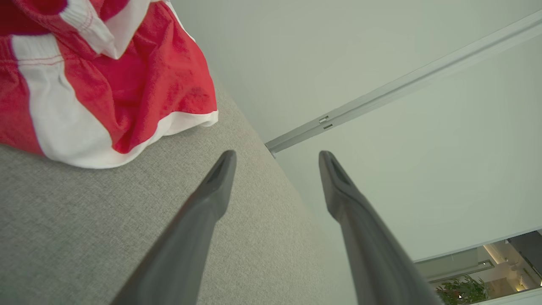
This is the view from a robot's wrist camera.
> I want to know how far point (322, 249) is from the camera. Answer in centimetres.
That's 52.2 cm.
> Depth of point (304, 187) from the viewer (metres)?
Point (304, 187) sits about 0.949 m away.
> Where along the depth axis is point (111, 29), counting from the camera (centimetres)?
Somewhere near 15.7 cm.
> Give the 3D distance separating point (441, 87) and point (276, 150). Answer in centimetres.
Around 62.0 cm.
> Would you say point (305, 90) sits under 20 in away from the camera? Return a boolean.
False
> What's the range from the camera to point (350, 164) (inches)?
Depth: 34.0 in.
